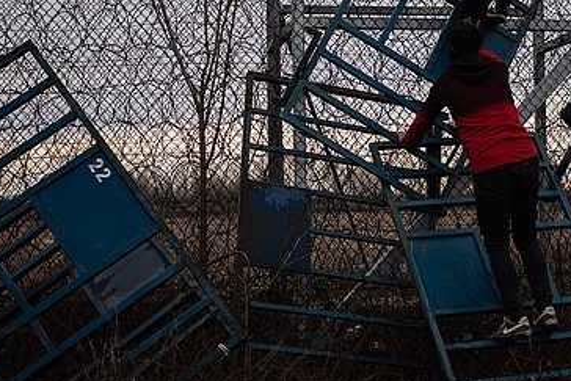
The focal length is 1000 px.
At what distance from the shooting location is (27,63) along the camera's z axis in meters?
5.33

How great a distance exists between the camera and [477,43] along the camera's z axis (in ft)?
15.9

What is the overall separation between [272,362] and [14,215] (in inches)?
57.5

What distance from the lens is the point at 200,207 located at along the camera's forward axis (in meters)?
5.24

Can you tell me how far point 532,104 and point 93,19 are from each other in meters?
2.52

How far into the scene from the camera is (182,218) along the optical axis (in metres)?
5.35

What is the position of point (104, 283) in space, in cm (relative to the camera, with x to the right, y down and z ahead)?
(-82, 42, 469)

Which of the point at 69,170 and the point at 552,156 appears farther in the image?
the point at 552,156

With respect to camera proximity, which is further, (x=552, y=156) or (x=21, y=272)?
(x=552, y=156)

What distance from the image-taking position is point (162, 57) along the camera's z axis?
540cm

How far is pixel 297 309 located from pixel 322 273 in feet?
0.75

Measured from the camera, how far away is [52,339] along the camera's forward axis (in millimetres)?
5152

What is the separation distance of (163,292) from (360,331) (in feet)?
3.41

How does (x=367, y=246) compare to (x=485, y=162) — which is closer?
(x=485, y=162)

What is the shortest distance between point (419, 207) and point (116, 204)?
4.95 ft

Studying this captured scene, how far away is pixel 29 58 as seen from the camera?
17.5 feet

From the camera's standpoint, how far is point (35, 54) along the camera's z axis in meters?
4.86

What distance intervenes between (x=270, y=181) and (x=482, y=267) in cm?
127

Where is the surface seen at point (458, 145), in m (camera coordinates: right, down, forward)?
(0.93, -0.24, 5.32)

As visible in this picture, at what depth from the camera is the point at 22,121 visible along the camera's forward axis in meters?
5.26

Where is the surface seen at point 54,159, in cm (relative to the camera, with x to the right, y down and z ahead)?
(-116, -16, 513)
